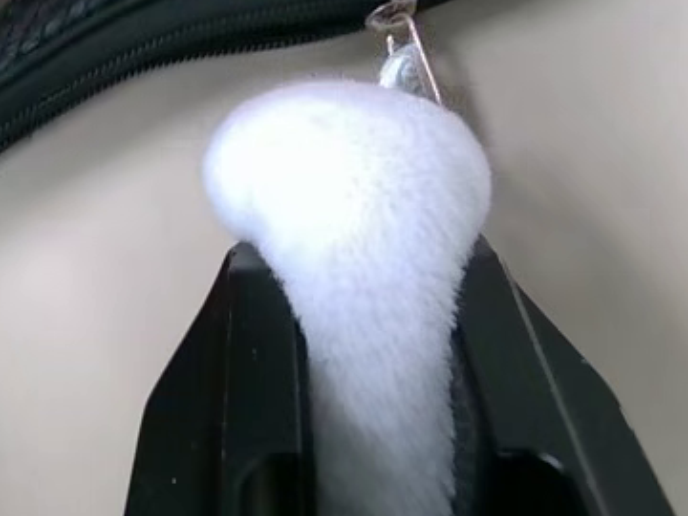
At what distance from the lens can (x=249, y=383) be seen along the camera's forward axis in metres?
0.06

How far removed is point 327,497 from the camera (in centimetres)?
6.6

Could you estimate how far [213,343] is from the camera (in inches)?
2.64

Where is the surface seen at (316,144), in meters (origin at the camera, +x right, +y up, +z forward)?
(-0.003, 0.012, 0.076)

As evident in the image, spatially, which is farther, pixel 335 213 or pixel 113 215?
pixel 113 215

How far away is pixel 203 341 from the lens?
0.221 feet

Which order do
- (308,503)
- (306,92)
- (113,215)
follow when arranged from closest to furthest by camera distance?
(308,503), (306,92), (113,215)

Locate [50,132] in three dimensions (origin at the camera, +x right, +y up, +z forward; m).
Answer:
(-0.060, 0.025, 0.148)

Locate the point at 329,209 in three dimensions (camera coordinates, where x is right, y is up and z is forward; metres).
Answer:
(-0.001, 0.005, 0.072)

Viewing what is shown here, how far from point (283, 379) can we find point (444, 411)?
15 mm

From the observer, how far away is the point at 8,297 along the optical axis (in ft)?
0.48

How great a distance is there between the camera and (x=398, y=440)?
6.7cm

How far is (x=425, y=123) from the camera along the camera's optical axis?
7.9cm

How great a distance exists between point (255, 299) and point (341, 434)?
1.4 centimetres

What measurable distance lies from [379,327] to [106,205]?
0.10m

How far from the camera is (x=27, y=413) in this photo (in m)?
0.15

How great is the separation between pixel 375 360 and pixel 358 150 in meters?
0.02

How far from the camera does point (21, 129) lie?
0.15m

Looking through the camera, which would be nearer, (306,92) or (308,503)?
(308,503)

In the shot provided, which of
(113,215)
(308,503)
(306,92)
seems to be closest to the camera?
(308,503)
